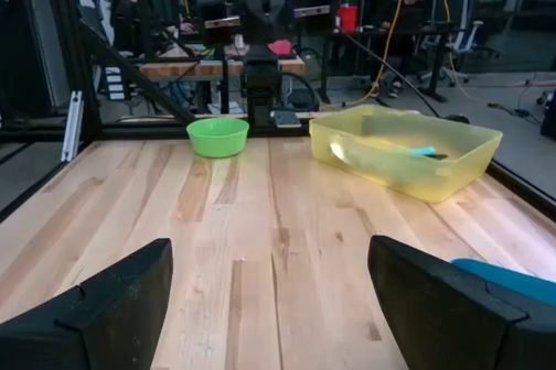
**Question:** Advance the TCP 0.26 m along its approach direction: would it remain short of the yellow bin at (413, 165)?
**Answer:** yes

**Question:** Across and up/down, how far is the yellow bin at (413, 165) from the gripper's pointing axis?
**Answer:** 22.1 cm to the right, 7.8 cm down

